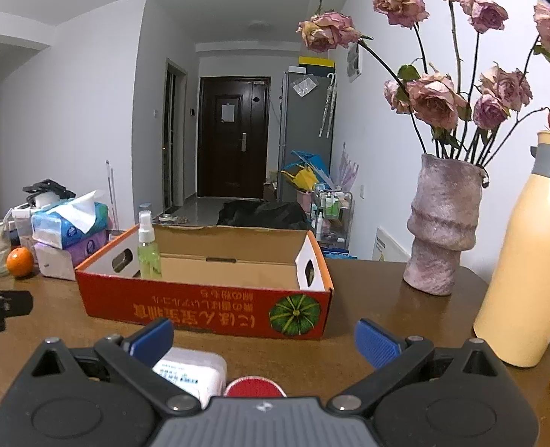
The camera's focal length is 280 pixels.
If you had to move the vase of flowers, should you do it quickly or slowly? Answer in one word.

Slowly

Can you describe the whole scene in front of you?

I see a brown wooden table with an open cardboard box that has a red patterned front, along with a spray bottle, a tissue pack and a tall vase of dusty pink flowers. Part of a yellow vessel is at the right edge, and my gripper's blue-tipped fingers are in the foreground. Behind the table are white walls, a dark door and a grey cabinet.

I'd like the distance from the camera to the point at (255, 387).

~211 mm.

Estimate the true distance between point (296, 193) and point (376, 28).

~1840 mm.

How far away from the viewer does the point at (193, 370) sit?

~205 mm.

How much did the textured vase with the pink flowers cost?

Can't tell from the photo.

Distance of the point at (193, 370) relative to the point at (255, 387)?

~56 mm.

